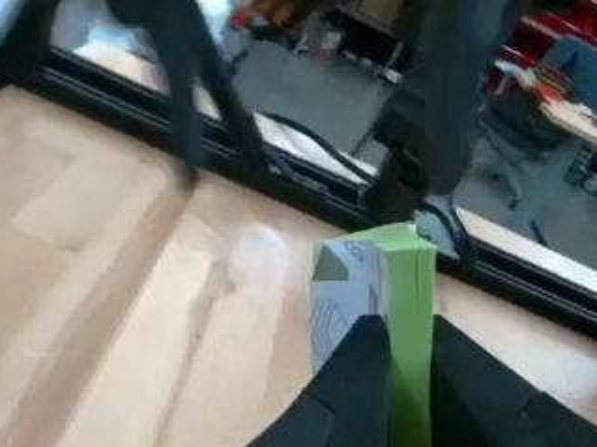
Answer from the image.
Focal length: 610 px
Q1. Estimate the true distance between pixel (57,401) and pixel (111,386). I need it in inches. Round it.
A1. Best guess: 1in.

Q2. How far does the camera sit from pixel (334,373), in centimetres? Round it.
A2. I'd estimate 8cm.

